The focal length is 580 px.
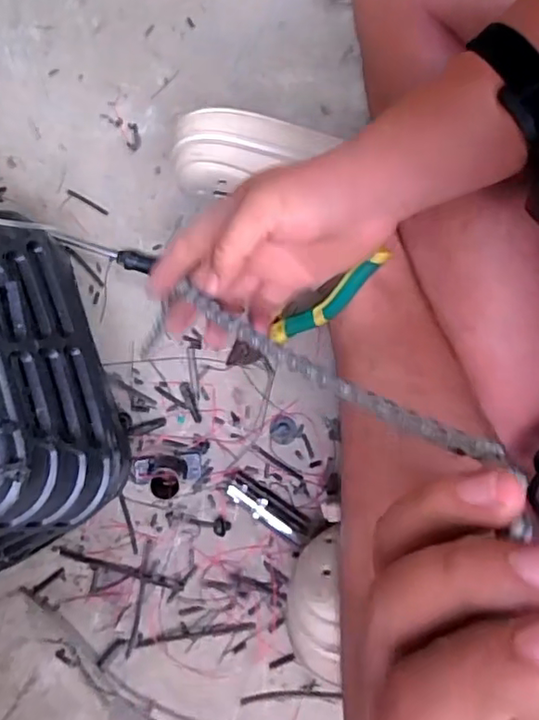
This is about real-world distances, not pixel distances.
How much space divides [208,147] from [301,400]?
255mm

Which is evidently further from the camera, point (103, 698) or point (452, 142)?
point (103, 698)

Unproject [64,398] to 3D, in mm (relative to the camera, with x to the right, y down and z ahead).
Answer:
(-151, 21, 423)

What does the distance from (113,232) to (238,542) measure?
31.3 cm

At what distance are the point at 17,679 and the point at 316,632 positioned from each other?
28.5 cm

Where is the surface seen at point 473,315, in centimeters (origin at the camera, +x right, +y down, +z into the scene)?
(14.7, -4.1, 44.7)

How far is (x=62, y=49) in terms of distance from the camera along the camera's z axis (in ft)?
1.83

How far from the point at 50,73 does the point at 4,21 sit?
0.09 meters

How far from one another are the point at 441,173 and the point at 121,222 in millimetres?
351

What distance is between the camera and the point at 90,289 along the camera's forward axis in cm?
56.2

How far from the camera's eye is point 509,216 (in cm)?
40.9

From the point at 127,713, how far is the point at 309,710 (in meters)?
0.15

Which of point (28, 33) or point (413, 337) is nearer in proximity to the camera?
point (413, 337)

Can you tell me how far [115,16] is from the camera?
0.55 meters

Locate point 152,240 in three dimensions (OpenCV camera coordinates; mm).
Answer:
(-119, -126, 561)

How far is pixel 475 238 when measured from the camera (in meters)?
0.42

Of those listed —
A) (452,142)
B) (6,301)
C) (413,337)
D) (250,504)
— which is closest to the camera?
(452,142)

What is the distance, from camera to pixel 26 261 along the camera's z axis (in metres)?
0.43

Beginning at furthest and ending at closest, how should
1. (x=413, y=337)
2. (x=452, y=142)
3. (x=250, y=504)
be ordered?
(x=250, y=504) → (x=413, y=337) → (x=452, y=142)

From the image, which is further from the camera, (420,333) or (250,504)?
(250,504)

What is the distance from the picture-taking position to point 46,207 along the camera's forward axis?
55.6 cm

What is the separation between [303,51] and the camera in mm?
578

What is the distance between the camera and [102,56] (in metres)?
0.56
